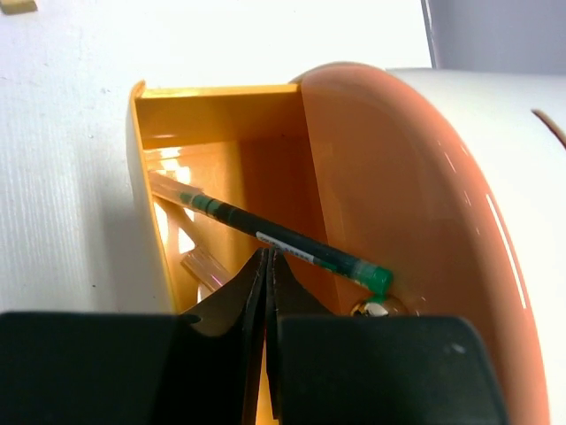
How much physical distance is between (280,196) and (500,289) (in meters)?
0.156

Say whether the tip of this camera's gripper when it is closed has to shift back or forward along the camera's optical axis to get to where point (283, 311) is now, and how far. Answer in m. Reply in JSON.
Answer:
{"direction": "back", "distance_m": 0.068}

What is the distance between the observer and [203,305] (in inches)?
3.35

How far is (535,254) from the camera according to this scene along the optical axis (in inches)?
3.81

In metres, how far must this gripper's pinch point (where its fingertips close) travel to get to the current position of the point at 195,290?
0.080

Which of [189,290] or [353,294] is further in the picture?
[189,290]

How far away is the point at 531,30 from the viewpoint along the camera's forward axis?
14.86 inches

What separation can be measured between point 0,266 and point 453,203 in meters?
0.298

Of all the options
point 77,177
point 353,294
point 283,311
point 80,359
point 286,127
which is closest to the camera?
point 80,359

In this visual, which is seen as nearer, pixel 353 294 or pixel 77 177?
pixel 353 294

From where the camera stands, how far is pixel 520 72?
392mm

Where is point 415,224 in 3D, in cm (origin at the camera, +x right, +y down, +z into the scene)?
(4.4, 0.2, 11.4)

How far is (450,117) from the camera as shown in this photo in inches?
4.27

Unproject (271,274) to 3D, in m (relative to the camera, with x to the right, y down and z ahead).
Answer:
(-0.004, 0.018, 0.112)

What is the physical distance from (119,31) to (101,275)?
0.689 feet

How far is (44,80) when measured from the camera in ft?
0.891

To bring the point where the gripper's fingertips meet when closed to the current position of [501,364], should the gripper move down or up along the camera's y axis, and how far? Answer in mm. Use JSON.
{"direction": "down", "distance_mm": 24}

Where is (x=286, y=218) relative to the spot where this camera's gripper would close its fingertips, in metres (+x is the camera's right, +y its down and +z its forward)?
(0.008, -0.016, 0.084)

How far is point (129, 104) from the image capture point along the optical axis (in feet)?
0.430

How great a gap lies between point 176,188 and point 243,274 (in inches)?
3.78

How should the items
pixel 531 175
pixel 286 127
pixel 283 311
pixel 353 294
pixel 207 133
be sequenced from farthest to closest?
1. pixel 286 127
2. pixel 207 133
3. pixel 353 294
4. pixel 531 175
5. pixel 283 311

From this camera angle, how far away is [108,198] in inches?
11.10

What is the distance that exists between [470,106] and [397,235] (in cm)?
5.1

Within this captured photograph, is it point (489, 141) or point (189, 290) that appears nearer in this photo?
point (489, 141)

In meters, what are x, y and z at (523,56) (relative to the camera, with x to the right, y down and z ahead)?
(0.271, -0.183, 0.387)

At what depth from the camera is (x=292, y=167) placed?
9.39 inches
